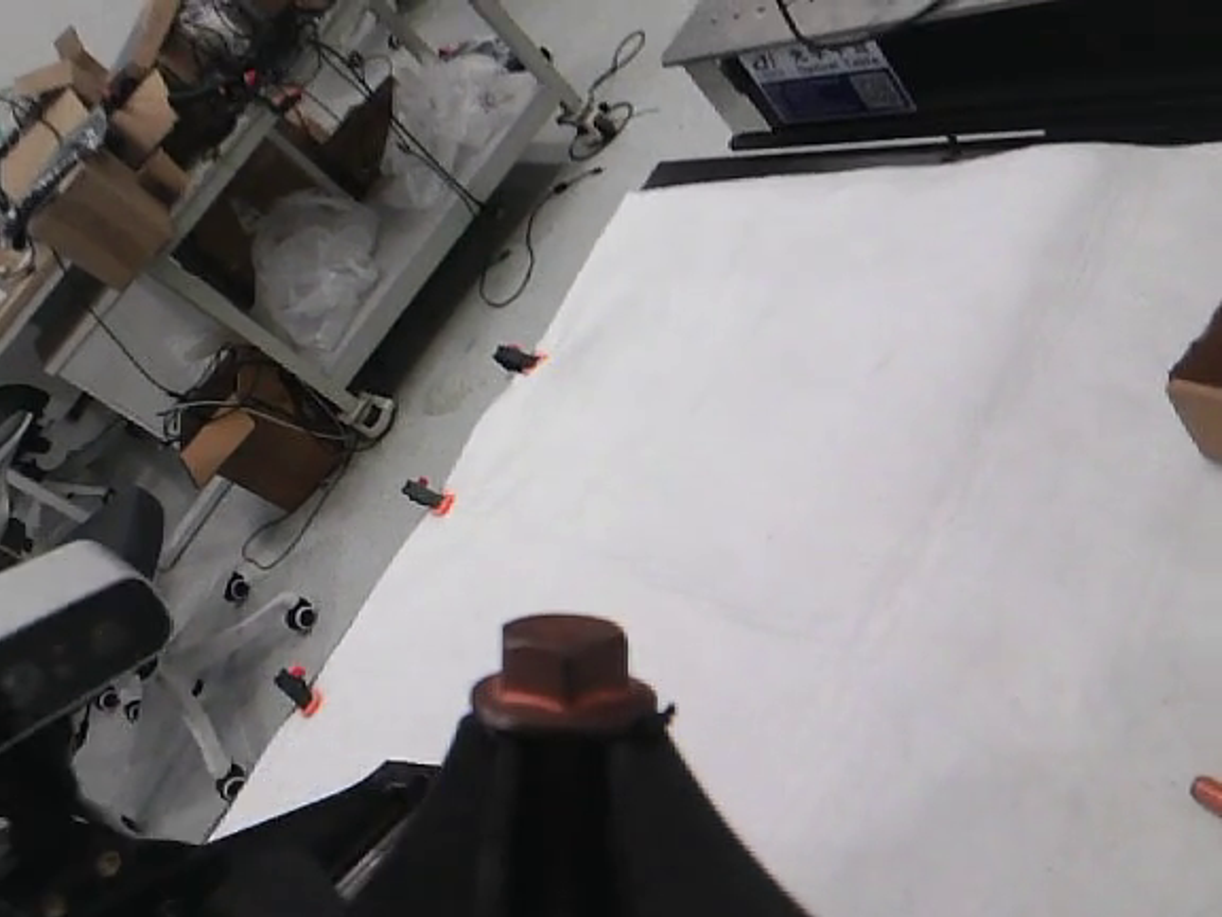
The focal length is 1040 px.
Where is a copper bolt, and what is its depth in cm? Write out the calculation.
Pixel: (565, 680)
Edge pixels: (564, 616), (564, 731)
Size in the image = 731 - 616 = 115 px
True size ~ 1.2 cm
Depth = focal length * true size / size in the image = 1040 * 1.2 / 115 = 10.9 cm
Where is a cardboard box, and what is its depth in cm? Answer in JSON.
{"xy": [276, 461], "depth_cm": 231.0}
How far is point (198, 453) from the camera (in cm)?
228.9
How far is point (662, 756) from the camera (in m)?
0.102
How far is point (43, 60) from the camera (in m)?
3.299
